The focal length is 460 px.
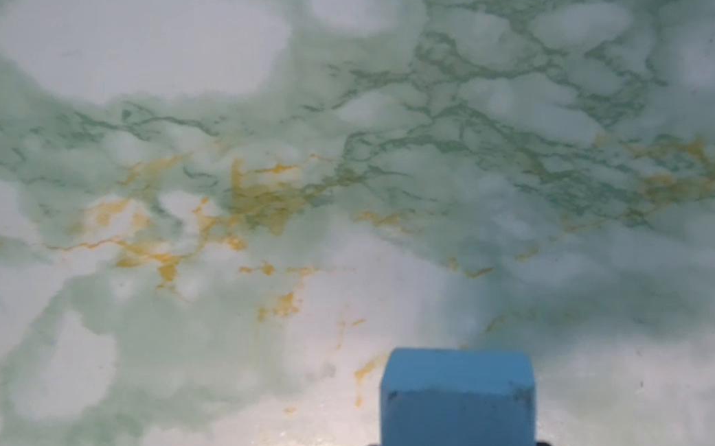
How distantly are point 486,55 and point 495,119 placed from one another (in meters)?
0.016

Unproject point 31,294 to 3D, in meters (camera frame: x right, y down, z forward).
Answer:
(-0.096, 0.020, 0.160)

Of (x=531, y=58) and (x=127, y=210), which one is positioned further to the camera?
(x=127, y=210)

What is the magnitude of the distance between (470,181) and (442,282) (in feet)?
0.089

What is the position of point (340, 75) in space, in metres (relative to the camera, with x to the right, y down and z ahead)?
(-0.003, -0.038, 0.127)

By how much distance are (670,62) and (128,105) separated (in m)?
0.149

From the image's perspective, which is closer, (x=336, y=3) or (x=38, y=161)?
(x=336, y=3)

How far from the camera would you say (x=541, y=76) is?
113 millimetres

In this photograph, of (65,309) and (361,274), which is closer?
(361,274)

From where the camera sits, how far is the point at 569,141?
113 mm

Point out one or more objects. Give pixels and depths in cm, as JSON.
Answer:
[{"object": "light blue block", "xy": [456, 433], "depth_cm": 7.6}]

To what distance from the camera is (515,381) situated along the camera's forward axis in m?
0.076

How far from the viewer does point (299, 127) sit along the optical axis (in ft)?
0.432

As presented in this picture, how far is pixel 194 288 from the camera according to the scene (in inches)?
5.73

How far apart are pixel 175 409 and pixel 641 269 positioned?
0.140 metres

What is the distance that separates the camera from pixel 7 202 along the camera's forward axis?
0.519ft

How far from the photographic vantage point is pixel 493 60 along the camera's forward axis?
0.380 ft

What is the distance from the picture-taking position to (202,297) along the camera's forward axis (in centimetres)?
14.5
